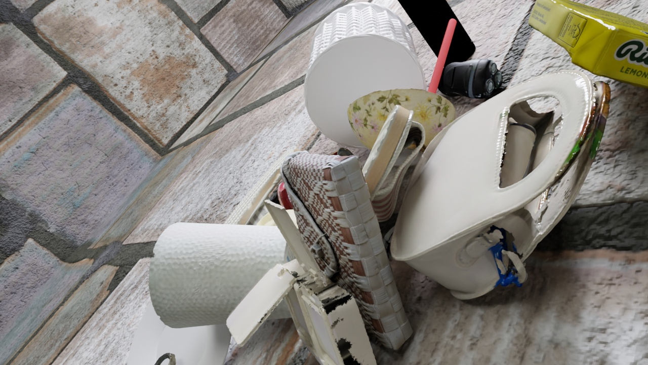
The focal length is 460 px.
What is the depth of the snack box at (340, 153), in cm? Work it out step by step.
Edges: (280, 205), (345, 148)
Actual span ~ 13.3 cm
Span in pixels = sqrt((345 - 280)**2 + (205 - 148)**2) = 86 px
Depth = focal length * actual span / span in pixels = 460 * 13.3 / 86 = 71.1 cm
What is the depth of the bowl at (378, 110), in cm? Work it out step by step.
Edges: (347, 117), (456, 116)
Actual span ~ 14.2 cm
Span in pixels = sqrt((456 - 347)**2 + (117 - 116)**2) = 109 px
Depth = focal length * actual span / span in pixels = 460 * 14.2 / 109 = 59.9 cm
